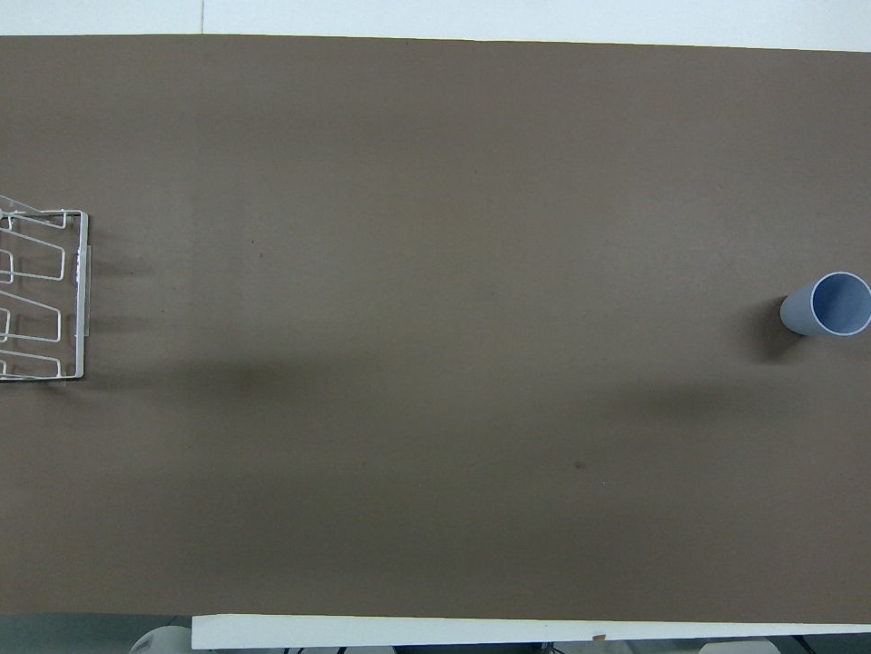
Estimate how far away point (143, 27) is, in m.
0.887
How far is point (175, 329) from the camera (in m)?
0.841
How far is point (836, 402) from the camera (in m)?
0.845
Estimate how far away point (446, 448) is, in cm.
84.0
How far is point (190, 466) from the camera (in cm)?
82.6
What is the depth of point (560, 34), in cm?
88.8
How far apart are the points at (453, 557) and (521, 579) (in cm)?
9.5
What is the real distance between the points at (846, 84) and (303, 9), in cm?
78.7
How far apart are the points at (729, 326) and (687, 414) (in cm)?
13.5
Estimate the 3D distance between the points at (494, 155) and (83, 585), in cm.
79.8
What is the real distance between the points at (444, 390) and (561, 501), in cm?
21.9
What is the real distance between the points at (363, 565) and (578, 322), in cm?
43.6
